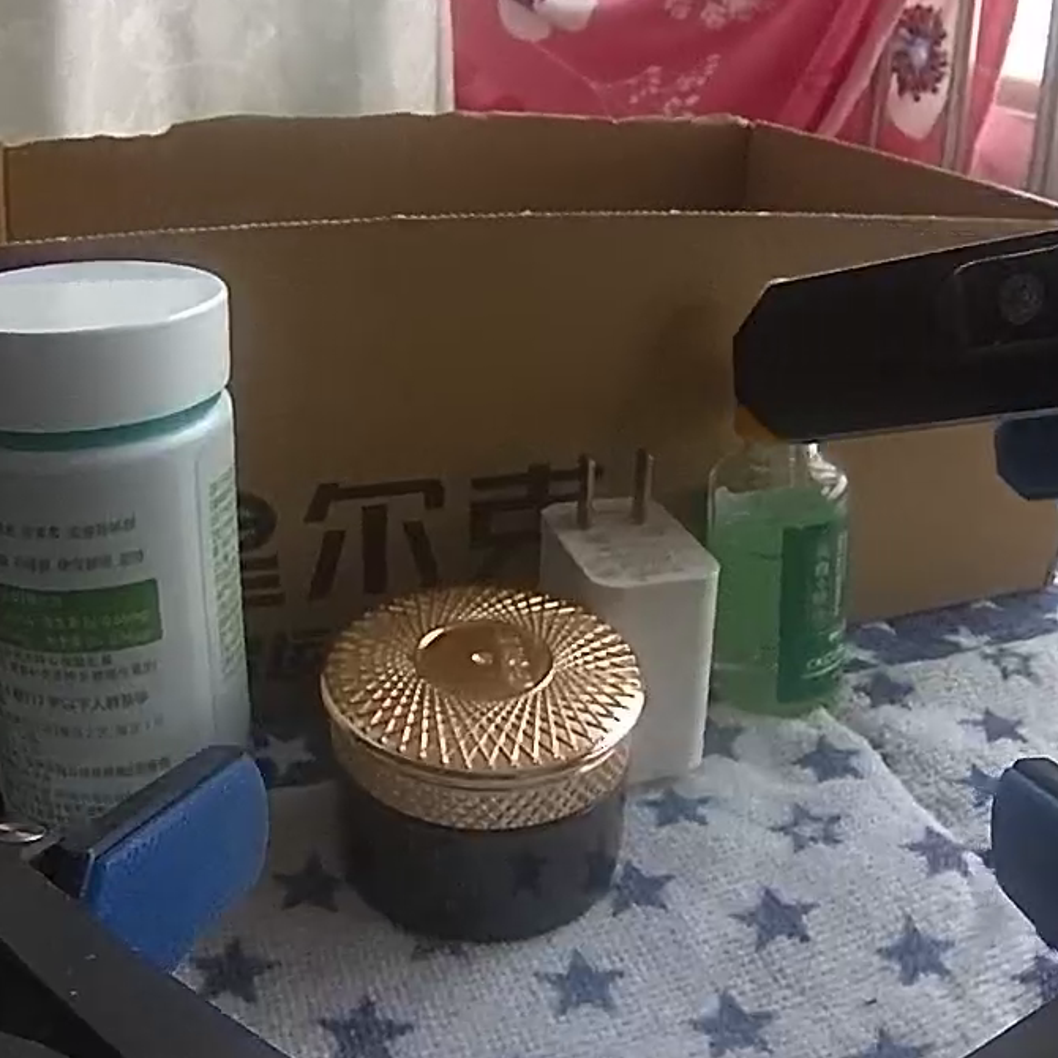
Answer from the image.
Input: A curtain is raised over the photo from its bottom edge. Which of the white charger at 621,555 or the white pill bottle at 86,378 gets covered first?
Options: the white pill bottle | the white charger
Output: the white charger
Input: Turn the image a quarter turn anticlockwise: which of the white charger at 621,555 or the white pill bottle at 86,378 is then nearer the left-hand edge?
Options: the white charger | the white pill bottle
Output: the white pill bottle
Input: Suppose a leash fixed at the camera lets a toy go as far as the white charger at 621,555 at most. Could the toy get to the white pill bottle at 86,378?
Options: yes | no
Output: yes
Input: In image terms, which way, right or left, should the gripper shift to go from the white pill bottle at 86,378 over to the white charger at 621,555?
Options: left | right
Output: right
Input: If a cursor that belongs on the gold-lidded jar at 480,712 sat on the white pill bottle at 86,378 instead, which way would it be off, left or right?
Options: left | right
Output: left
